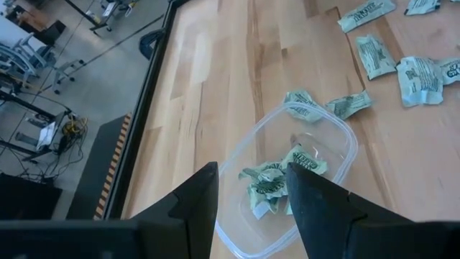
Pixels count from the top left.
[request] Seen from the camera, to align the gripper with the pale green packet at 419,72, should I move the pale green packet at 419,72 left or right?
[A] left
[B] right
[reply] A
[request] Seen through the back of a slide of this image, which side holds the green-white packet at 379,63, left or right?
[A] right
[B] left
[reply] B
